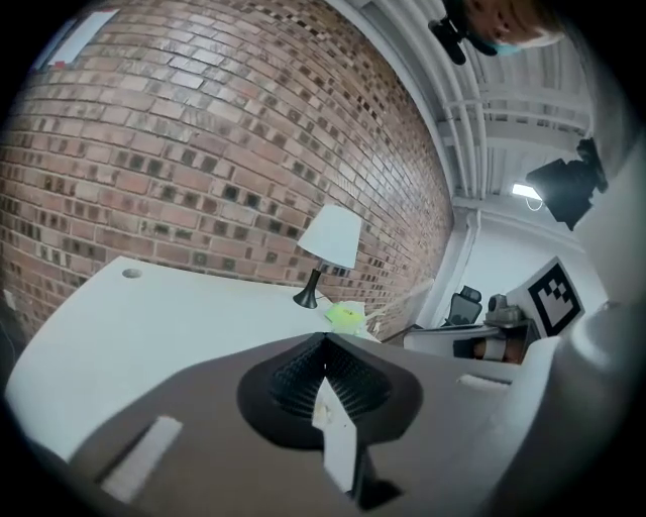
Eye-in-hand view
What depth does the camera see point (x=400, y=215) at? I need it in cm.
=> 106.2cm
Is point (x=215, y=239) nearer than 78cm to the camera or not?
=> Yep
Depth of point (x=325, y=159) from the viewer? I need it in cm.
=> 57.7cm
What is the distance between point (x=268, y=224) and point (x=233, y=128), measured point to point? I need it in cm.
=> 35.1cm
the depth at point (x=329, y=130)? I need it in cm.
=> 54.1cm
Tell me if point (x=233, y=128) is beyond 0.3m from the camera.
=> Yep
